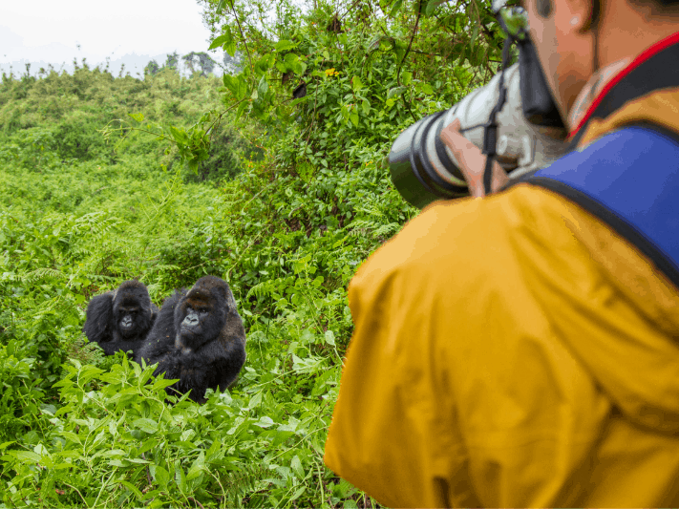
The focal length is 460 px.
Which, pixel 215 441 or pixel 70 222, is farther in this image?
pixel 70 222

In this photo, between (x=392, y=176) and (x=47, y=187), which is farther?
(x=47, y=187)

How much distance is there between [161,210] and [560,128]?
4.57m

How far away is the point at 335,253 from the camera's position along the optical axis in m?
2.79

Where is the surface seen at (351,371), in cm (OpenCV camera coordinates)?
(1, 13, 50)

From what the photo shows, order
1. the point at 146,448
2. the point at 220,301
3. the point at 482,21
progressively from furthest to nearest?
the point at 220,301
the point at 482,21
the point at 146,448

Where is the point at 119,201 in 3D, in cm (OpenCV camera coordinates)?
(-330, -79, 689)

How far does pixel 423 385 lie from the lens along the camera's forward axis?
0.45 m

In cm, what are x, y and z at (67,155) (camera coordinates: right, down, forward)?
(-697, -254, 1172)

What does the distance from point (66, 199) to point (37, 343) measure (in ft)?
20.2

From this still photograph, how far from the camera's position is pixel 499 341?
417 millimetres

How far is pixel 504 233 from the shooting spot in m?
0.43

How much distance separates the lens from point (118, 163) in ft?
36.4

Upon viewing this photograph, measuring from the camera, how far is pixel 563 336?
0.41 m

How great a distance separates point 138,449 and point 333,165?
10.1ft

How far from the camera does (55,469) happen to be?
49.2 inches

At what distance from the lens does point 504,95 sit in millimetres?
635

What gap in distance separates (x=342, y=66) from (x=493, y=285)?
370cm

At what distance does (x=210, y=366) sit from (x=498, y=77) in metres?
2.70

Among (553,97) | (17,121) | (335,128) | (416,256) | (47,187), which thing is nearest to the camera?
(416,256)

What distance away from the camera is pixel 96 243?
397 centimetres

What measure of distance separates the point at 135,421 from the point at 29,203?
7303mm

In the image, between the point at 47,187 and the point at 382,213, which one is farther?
the point at 47,187
